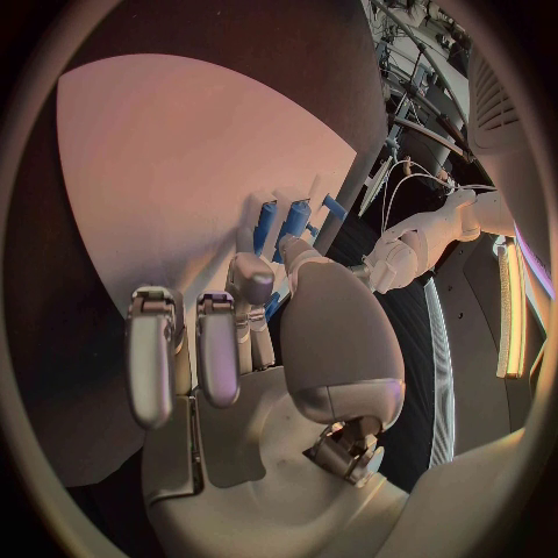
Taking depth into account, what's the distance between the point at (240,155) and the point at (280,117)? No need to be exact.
0.04m
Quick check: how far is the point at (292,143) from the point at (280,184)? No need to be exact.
0.03m
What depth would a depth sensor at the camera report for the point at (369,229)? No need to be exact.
2.08m
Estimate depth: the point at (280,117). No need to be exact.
0.09m
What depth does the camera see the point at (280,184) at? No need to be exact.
0.14m
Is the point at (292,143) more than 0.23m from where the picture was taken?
Nope
